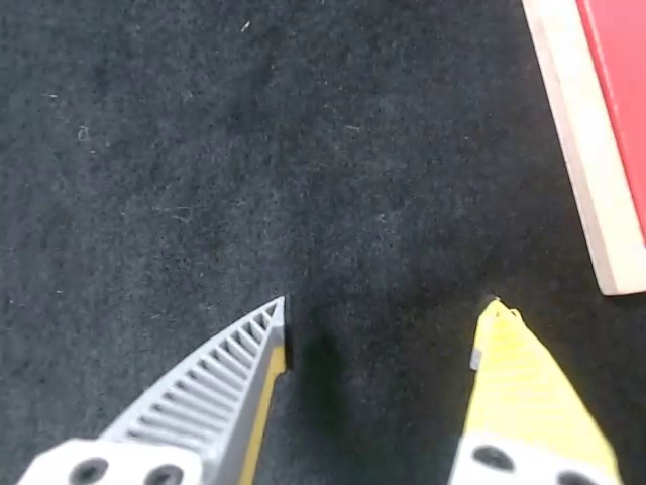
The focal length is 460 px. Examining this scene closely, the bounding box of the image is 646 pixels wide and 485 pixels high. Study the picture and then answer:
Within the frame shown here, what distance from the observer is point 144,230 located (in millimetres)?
146

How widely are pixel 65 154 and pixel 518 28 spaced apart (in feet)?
0.485

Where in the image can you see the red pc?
(622, 91)

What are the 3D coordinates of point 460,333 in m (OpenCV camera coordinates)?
(0.042, 0.028, 0.132)

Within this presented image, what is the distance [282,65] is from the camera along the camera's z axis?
14.6cm

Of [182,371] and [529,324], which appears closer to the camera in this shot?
[182,371]

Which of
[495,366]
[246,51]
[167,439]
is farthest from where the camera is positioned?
[246,51]

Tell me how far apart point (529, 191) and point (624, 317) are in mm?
43

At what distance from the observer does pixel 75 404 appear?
143 mm

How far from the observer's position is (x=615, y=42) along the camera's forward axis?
5.10 inches

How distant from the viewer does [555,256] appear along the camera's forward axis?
0.131 meters

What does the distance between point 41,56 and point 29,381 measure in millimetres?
108

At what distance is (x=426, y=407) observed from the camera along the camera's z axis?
131 millimetres

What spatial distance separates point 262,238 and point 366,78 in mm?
59

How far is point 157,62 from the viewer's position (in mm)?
151

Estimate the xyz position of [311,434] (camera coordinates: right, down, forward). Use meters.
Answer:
(0.000, 0.058, 0.134)

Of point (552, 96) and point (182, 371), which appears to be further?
point (552, 96)

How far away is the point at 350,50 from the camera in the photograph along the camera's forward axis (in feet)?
0.473
